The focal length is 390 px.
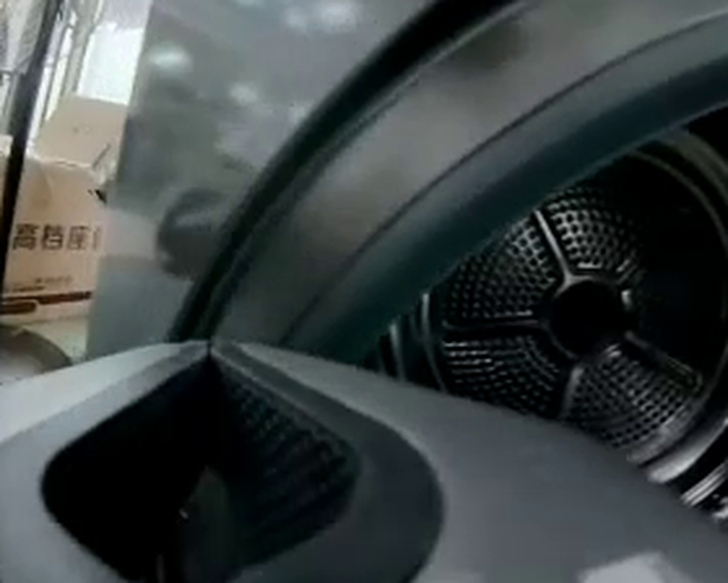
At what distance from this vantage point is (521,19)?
11.0cm

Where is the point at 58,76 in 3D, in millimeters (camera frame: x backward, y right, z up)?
(-1565, -1734, 1182)

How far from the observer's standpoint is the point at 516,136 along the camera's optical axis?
0.325ft

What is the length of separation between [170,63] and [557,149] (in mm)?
149

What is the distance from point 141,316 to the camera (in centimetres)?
16.1

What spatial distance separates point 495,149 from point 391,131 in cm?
2.9

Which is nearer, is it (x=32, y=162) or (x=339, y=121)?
(x=339, y=121)

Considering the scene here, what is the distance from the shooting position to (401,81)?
10.7cm

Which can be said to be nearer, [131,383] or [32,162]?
[131,383]

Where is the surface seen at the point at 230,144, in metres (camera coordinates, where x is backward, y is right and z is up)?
(-0.127, -0.046, 0.051)

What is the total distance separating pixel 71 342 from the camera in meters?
0.892

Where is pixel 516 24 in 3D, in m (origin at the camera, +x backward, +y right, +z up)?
(-0.111, 0.054, 0.078)

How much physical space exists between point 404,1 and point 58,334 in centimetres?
116.6

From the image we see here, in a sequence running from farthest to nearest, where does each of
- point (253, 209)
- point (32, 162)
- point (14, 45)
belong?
point (32, 162) > point (14, 45) > point (253, 209)

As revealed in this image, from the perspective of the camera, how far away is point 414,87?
0.347ft

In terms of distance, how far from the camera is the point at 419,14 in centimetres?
9.6

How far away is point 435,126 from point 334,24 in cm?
4.5

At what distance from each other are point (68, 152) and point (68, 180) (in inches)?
8.42

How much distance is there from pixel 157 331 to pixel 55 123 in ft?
4.428

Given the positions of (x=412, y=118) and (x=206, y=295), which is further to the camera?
(x=206, y=295)

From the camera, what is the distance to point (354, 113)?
114 mm

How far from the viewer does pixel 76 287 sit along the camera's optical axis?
965 millimetres

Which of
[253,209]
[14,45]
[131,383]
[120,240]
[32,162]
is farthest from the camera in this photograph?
[32,162]
